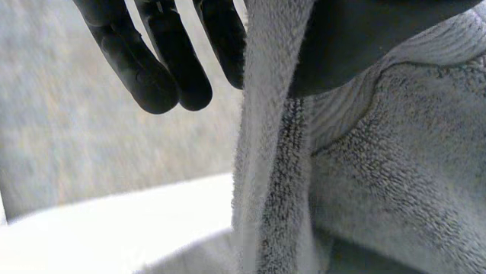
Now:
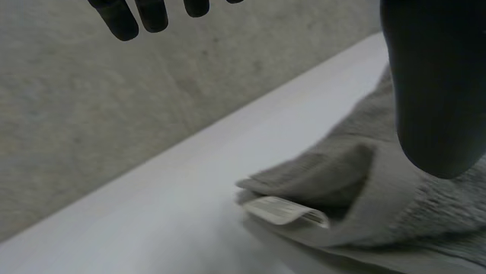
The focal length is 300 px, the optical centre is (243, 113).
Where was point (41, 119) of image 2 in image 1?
[178, 103]
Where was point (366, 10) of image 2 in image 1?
out of view
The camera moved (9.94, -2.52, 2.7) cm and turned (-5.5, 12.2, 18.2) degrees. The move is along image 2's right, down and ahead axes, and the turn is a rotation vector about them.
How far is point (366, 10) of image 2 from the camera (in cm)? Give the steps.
Match in image 1: out of view, so can't triangulate
Depth by eye ≈ 90.7 cm
